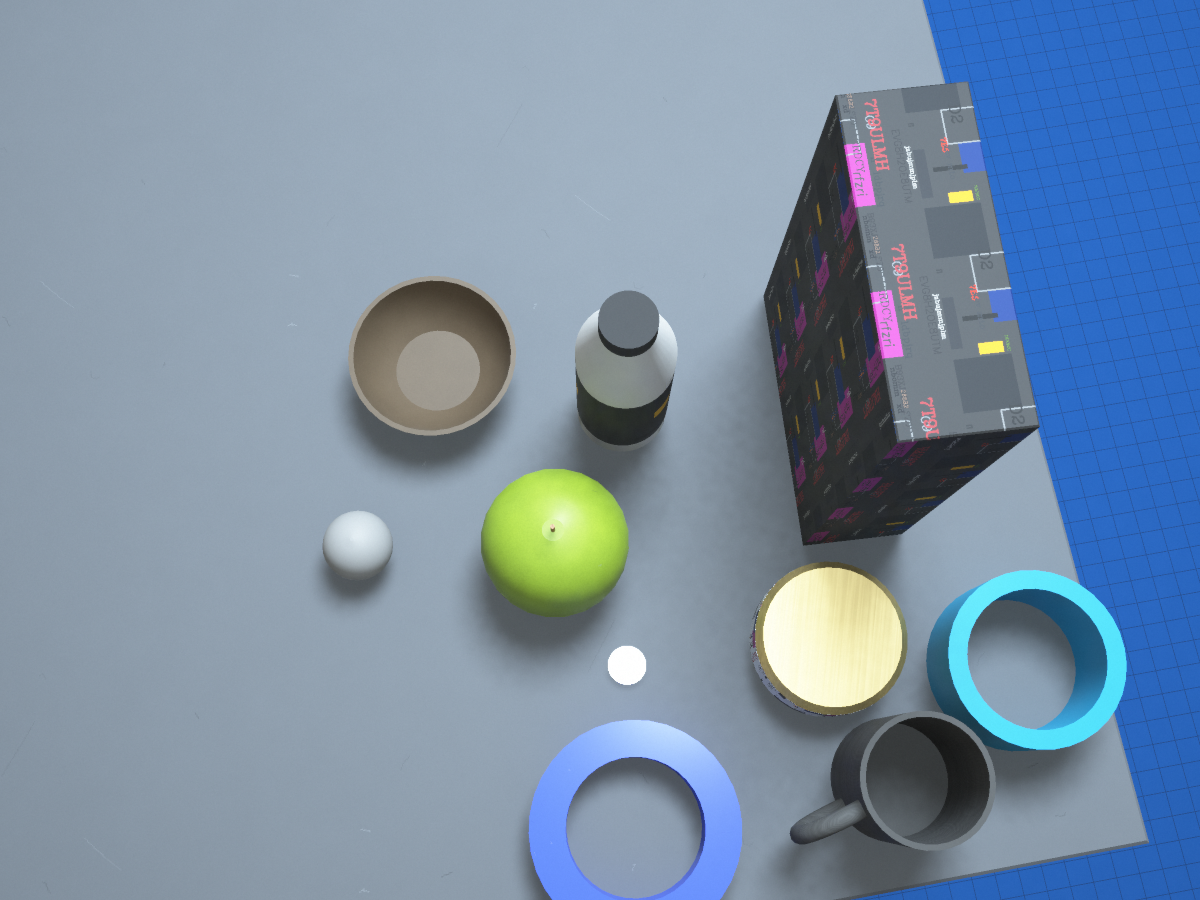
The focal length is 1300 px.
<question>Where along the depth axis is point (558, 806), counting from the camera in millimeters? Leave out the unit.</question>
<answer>706</answer>
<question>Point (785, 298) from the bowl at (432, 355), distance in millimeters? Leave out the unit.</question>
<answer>216</answer>
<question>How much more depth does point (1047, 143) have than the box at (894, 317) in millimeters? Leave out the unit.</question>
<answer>1325</answer>
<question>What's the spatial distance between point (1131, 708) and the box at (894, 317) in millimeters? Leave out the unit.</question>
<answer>1321</answer>
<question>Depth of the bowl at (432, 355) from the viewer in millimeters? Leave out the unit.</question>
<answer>789</answer>
